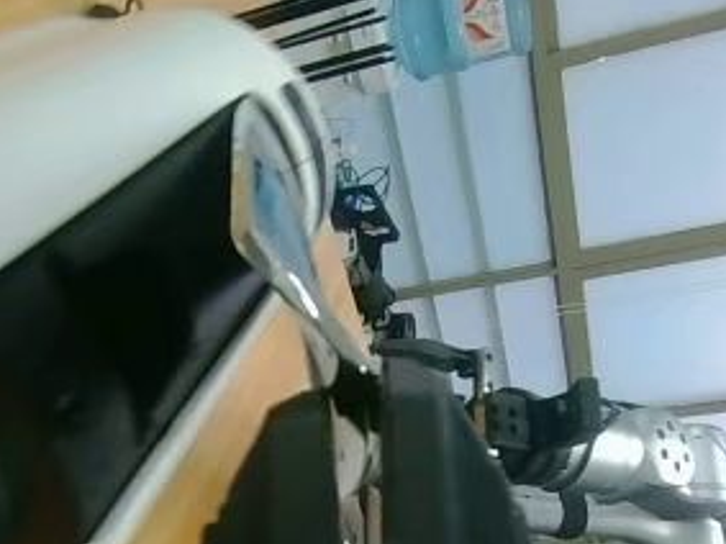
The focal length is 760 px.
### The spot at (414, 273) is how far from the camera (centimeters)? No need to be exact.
It's about 278 cm away.

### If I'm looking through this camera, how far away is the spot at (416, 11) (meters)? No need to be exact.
The spot at (416, 11) sits about 2.27 m away.

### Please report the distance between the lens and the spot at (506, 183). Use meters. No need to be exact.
Roughly 2.63 m from the viewpoint.

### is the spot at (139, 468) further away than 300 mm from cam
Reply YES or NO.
NO

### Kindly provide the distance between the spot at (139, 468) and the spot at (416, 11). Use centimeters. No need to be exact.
About 224 cm.

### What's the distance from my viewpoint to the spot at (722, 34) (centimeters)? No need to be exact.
That's 239 cm.

